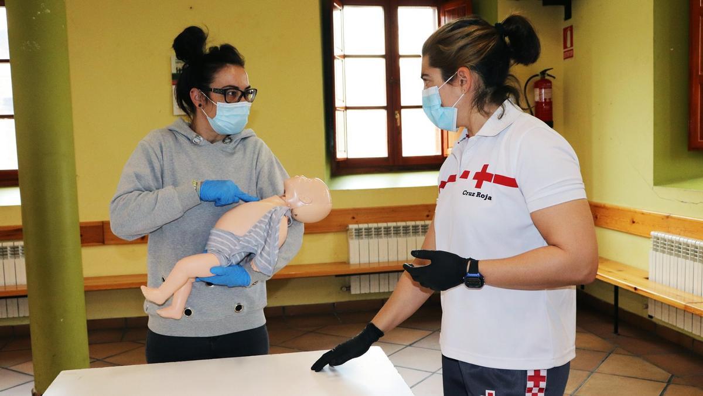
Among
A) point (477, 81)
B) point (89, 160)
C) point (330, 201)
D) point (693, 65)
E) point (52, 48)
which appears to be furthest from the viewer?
point (89, 160)

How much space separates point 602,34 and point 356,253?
2538mm

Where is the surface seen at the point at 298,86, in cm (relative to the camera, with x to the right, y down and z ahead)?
(-43, -91, 500)

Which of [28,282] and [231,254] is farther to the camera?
[28,282]

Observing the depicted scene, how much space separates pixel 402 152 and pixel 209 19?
2.02m

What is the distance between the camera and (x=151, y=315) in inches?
73.8

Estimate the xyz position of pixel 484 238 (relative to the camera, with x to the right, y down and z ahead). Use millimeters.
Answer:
(315, 96, 1454)

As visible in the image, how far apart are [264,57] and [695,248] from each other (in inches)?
132

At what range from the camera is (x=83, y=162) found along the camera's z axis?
4.78 metres

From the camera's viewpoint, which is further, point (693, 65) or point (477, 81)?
point (693, 65)

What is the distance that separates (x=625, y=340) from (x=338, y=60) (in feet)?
10.2

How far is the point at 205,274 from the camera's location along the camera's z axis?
171 centimetres

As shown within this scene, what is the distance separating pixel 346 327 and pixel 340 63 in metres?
2.22

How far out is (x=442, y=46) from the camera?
1558 millimetres

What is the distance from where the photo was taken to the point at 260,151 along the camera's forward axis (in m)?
1.96

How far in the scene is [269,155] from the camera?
199cm

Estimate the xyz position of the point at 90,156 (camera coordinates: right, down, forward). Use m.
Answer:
(-2.03, -0.32, 4.78)

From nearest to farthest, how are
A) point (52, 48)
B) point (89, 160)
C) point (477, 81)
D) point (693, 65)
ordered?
point (477, 81) < point (52, 48) < point (693, 65) < point (89, 160)

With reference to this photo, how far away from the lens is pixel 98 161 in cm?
479

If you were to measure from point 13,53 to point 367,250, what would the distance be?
2.90 meters

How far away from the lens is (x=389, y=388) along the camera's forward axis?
1.60m

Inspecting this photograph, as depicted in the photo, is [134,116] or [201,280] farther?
[134,116]

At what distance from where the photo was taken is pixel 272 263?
5.81 feet
